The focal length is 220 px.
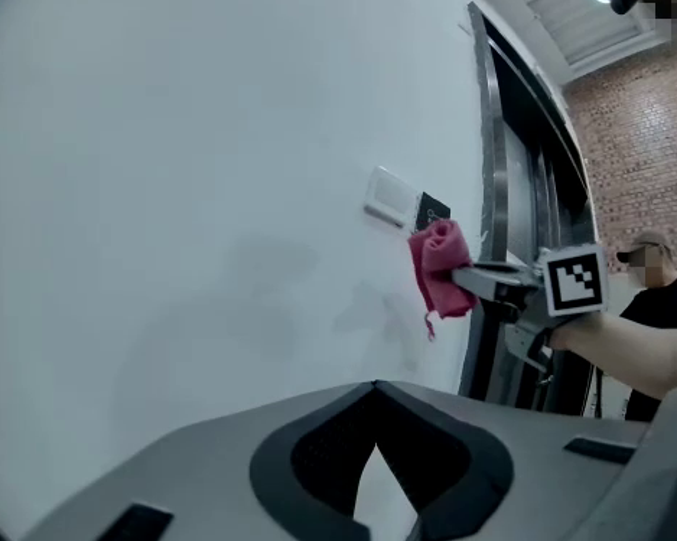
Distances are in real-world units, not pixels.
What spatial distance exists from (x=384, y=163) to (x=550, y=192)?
159.7 cm

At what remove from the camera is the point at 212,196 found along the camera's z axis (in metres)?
0.26

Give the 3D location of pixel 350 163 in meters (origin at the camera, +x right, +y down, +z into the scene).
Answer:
(0.015, -0.175, 0.334)

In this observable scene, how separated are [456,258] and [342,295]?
0.17 metres

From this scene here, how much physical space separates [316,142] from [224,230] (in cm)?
19.1

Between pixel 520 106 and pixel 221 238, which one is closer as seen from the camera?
pixel 221 238

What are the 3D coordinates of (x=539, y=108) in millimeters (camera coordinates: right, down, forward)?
(1260, -1073, 835)

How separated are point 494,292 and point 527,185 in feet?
4.51

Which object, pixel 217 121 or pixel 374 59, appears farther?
pixel 374 59

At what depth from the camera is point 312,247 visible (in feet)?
1.01

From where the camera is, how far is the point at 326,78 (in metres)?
0.32

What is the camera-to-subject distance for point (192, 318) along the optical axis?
249 mm

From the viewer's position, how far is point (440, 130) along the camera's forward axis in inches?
16.77

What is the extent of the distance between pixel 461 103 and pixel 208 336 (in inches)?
31.66

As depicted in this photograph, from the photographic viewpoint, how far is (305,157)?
0.31 m

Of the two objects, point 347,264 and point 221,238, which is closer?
point 221,238

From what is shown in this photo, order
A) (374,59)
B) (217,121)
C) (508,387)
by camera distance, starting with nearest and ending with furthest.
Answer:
(217,121)
(374,59)
(508,387)

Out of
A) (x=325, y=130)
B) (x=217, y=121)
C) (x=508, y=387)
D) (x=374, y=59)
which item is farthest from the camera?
(x=508, y=387)

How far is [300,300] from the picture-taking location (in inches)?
11.73

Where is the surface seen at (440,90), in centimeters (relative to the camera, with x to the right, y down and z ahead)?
(26.2, -49.9, 44.4)

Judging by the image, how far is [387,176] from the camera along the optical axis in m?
0.35

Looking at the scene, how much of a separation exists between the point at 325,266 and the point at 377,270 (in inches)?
3.39

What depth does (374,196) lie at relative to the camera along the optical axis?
337mm
